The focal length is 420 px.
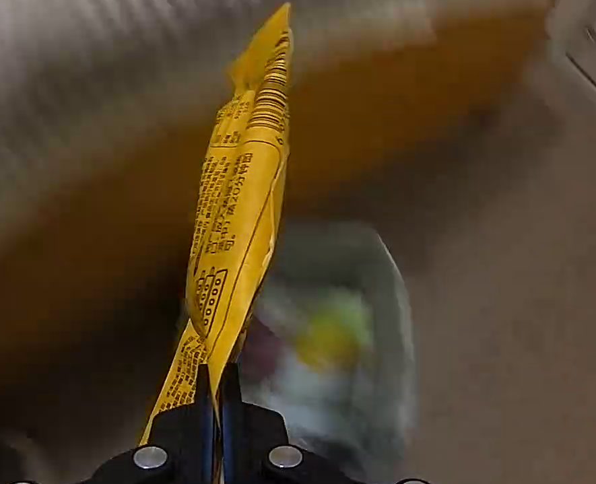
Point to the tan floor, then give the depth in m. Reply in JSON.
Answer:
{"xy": [558, 330], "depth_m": 0.596}

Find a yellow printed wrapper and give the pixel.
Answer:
(245, 188)

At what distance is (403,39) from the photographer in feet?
1.049

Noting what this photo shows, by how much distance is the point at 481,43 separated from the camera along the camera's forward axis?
43.9 cm

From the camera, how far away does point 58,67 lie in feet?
0.585

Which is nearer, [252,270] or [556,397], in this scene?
[252,270]

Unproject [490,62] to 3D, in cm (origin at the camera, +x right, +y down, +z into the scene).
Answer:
(28.9, -25.8, 51.6)

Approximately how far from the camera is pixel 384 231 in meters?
0.640

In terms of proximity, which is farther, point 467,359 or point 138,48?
point 467,359

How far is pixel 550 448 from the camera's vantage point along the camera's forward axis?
1.673 ft

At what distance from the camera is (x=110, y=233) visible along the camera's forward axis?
31.1 centimetres

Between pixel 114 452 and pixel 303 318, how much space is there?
1.016 ft

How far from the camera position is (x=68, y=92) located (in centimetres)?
18.9

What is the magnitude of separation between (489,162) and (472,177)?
2.55 inches

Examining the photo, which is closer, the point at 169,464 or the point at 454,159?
the point at 169,464

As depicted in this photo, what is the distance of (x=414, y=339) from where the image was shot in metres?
0.571

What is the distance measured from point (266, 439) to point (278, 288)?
1.404ft

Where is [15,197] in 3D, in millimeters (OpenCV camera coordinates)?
(-168, -30, 208)

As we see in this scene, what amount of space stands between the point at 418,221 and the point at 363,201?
0.311 feet

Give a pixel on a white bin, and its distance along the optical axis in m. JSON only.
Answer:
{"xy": [346, 336], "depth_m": 0.494}
